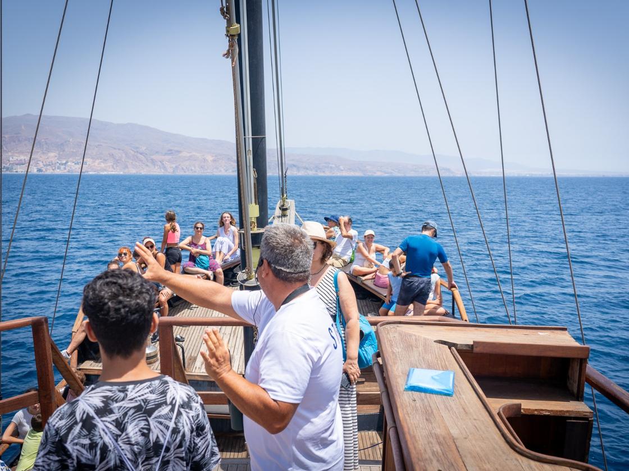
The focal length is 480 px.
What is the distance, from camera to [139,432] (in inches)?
54.9

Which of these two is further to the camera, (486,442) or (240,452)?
(240,452)

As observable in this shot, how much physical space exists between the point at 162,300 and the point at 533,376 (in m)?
5.62

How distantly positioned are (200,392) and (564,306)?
17.2m

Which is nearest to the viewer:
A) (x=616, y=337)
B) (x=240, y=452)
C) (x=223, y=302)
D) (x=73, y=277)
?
(x=223, y=302)

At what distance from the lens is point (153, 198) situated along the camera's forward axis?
7557 centimetres

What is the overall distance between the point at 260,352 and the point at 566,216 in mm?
62832

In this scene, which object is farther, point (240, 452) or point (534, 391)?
point (240, 452)

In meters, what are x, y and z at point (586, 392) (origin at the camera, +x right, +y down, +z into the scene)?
(6.06, 3.51, 10.67)

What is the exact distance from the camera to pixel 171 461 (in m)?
1.46

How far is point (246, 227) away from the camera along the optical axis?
3.31m

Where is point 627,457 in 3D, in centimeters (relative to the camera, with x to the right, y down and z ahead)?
(554, 394, 849)

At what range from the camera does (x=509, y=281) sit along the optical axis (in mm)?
22212

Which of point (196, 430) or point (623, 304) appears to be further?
point (623, 304)

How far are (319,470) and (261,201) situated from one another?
3.03m

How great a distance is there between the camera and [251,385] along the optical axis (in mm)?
1574

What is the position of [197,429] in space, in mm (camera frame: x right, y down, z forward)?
(-372, 617, 1511)

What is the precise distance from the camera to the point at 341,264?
762cm

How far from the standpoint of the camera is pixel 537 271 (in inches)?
955

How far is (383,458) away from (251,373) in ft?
3.68

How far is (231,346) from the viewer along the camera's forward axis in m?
6.38

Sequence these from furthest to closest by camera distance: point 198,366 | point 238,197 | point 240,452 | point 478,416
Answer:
point 198,366, point 240,452, point 238,197, point 478,416

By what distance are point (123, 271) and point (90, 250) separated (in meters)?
31.3
